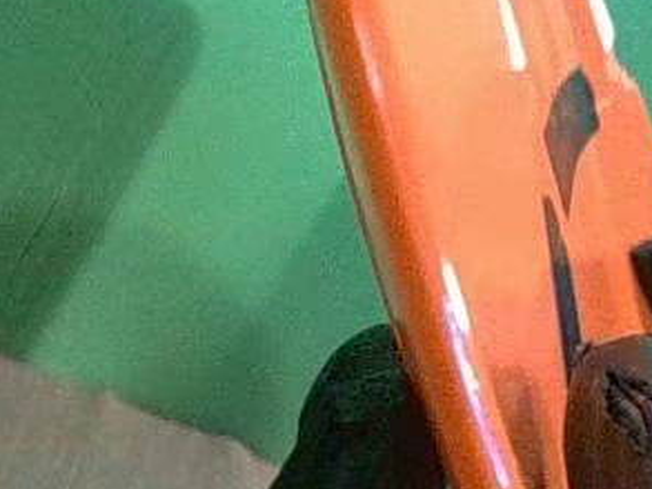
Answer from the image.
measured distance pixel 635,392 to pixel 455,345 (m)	0.017
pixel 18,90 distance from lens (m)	0.403
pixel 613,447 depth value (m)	0.072
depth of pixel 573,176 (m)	0.175
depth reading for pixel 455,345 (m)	0.069
